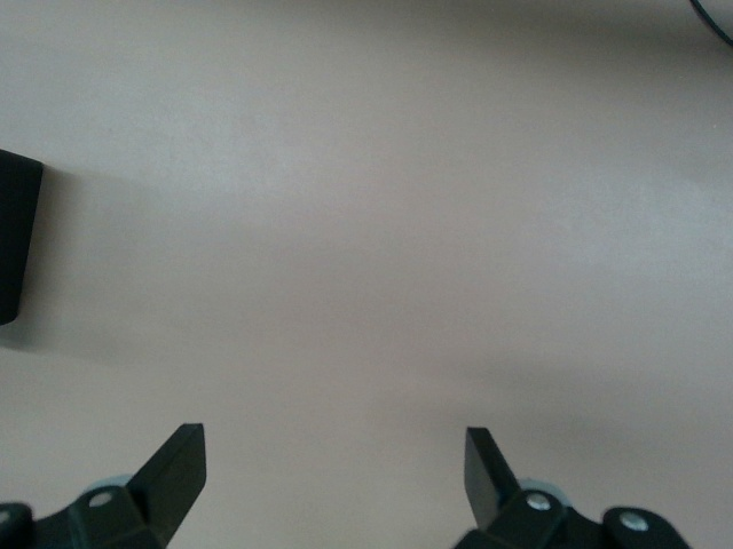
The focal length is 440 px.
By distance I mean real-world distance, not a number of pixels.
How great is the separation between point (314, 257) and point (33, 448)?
1.554 feet

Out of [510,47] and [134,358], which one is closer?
[510,47]

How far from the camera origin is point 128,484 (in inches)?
4.58

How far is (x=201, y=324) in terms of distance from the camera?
1.944 ft

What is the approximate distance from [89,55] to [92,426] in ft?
1.63

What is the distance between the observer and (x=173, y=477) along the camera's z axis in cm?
12.5

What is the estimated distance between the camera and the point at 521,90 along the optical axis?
56.3 centimetres

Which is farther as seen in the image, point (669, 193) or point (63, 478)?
point (63, 478)

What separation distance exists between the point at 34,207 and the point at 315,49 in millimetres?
422

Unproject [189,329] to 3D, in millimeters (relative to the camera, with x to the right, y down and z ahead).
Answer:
(-242, 72, 593)

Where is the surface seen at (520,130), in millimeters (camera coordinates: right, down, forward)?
(194, -187, 567)

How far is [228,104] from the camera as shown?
57.3 cm

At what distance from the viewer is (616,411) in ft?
1.93

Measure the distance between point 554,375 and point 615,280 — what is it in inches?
5.83

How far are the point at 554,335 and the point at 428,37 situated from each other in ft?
1.38

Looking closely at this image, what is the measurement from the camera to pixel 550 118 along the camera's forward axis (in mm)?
565

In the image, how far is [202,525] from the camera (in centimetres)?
61.1

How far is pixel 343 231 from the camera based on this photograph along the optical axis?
0.58 m

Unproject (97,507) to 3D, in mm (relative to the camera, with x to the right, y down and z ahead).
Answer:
(-66, 56, 106)

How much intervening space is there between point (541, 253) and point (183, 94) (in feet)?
1.67
